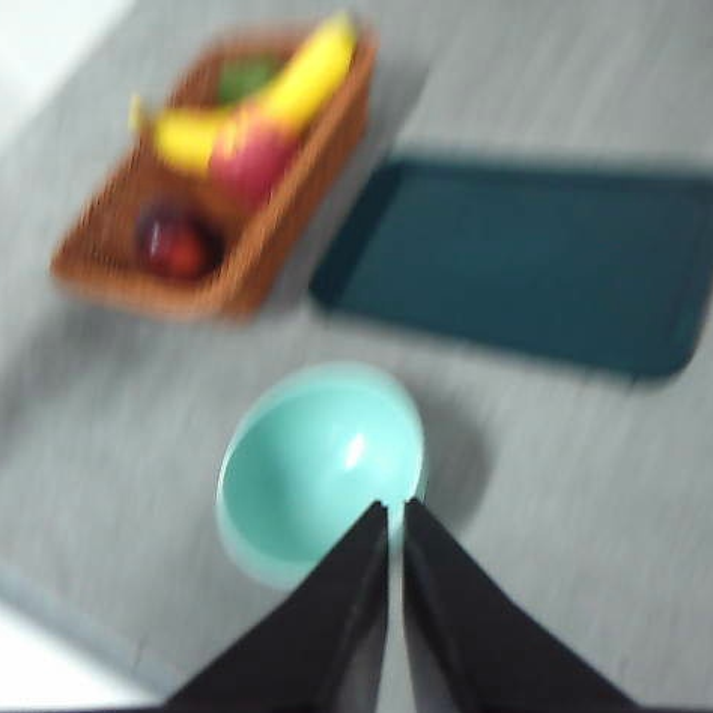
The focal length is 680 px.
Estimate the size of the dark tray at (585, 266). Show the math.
True size ≈ 26.2 cm
Edge pixels: (352, 213), (711, 282)
Size in the image = √((711 - 352)² + (282 - 213)²) = 366 px
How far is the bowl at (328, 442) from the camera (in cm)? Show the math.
True size ≈ 12.8 cm
Edge pixels: (216, 517), (419, 417)
Size in the image = √((419 - 216)² + (517 - 417)²) = 226 px
Distance from the camera = focal length × true size / size in the image = 680 × 12.8 / 226 = 38.5 cm
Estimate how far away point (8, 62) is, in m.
0.786
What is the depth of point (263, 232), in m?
0.466
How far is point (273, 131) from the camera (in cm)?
51.4
